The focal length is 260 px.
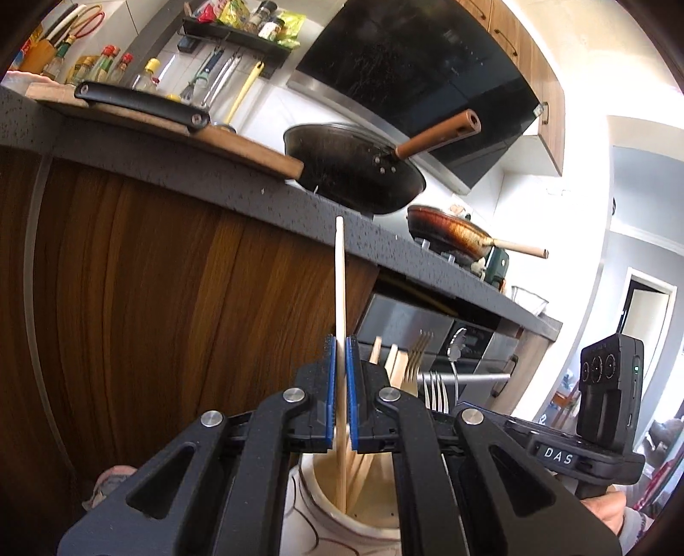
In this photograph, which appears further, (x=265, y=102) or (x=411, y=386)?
(x=265, y=102)

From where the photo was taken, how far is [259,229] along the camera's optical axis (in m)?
0.274

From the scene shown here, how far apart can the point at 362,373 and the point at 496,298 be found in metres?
0.487

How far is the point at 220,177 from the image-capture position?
21.8 centimetres

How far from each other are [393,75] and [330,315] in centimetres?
82.1

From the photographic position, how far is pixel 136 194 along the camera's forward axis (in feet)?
0.667

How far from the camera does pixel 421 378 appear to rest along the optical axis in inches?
15.97

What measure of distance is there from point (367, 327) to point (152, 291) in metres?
0.290

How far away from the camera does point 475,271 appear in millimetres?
1030

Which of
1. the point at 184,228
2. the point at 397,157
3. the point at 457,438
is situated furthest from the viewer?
the point at 397,157

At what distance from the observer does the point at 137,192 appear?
0.203m

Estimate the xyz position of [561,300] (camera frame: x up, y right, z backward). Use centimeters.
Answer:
(-8.6, 98.4, -85.2)

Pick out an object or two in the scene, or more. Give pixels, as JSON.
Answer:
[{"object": "chopstick", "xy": [340, 282]}, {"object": "holder", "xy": [364, 514]}]

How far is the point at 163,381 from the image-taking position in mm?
269

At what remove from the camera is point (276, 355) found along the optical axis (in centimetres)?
32.8

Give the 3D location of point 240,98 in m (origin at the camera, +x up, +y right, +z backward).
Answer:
(0.544, -0.293, -0.609)

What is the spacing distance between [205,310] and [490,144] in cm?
117.6

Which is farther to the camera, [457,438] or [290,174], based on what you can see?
[290,174]
